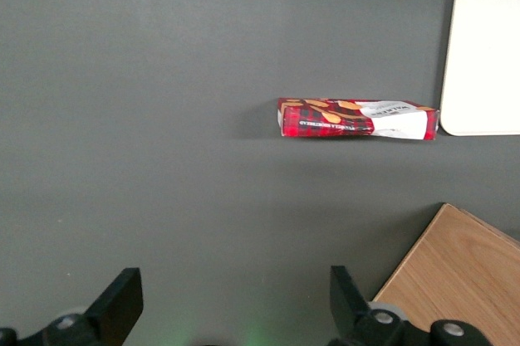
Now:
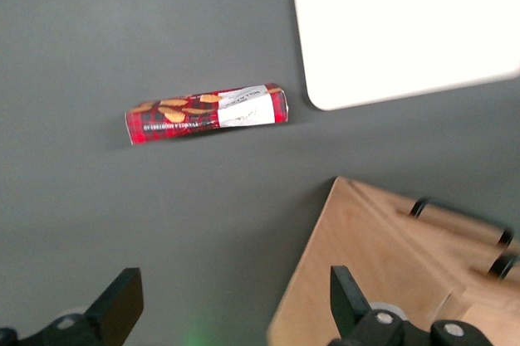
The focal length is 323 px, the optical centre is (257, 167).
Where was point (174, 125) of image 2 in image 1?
[331, 125]
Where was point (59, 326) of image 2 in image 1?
on the gripper
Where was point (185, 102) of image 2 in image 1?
[327, 105]
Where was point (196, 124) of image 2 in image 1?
[352, 127]
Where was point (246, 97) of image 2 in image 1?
[395, 110]
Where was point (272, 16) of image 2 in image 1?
[423, 36]
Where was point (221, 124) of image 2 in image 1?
[373, 132]
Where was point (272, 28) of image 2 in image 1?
[421, 48]
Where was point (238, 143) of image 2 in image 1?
[359, 153]
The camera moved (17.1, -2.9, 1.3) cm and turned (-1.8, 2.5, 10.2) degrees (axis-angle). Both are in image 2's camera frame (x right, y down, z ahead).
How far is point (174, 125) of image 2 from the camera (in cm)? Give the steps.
In image 1: (331, 125)
Lens distortion: small
Without the rotation = (331, 125) rotated by (1.8, -2.5, -10.2) degrees = (307, 104)
Parallax in x = 307 - 174 = 133 px
Pixels from centre = 307 - 257 = 50 px
Depth = (focal length * move right - pixels from centre * move ahead) / parallax = (323 * 17.1 - 50 * 1.3) / 133 = (5523.3 - 65) / 133 = 5458.3 / 133 = 41.0 cm
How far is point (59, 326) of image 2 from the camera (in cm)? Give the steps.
In image 1: it moves with the camera, so can't triangulate
Depth by eye ≈ 10.1 cm
